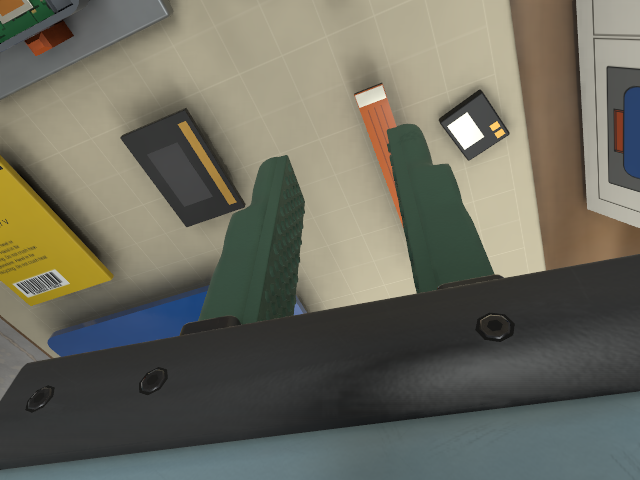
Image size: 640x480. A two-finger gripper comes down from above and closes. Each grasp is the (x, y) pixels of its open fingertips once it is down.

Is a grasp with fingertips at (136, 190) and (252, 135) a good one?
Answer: Yes

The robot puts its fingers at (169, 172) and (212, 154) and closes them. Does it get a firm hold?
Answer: No

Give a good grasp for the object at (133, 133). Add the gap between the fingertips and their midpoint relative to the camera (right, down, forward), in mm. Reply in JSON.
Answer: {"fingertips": [[141, 182], [243, 143]], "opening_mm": 57, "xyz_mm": [-62, -36, 210]}

